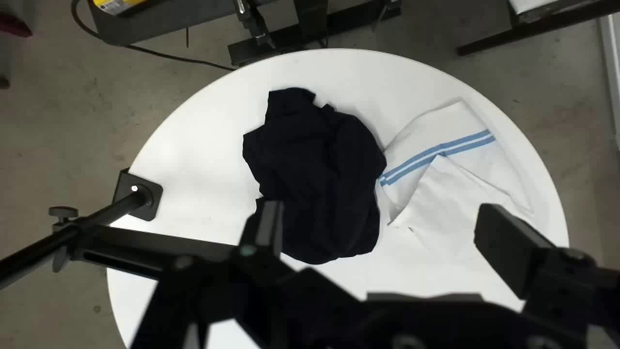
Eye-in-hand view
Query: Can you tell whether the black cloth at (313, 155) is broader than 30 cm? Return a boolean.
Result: False
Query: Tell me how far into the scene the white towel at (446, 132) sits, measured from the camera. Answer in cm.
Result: 63.6 cm
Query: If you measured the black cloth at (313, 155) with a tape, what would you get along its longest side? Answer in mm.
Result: 325 mm
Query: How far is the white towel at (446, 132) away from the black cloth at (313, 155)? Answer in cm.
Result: 25.0 cm
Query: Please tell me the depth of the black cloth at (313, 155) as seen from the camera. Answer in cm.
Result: 58.1 cm
